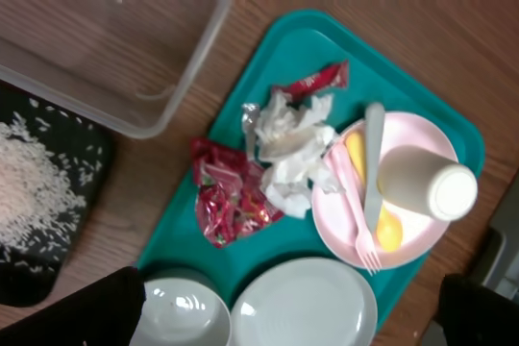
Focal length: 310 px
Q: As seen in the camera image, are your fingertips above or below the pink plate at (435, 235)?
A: below
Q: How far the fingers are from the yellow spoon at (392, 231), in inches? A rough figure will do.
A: about 12 inches
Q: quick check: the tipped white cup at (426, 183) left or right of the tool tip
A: right
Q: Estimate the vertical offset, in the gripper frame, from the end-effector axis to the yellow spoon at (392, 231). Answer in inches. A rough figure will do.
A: 6 inches down
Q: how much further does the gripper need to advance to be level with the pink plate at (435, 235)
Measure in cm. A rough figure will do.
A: about 24 centimetres
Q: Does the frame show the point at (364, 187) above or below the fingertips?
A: above
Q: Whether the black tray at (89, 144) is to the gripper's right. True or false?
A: false
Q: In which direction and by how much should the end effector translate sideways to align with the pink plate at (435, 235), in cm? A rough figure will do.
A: 18 centimetres to the right
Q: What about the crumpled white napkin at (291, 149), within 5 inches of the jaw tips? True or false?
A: false
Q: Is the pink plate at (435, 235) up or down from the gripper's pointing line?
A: down
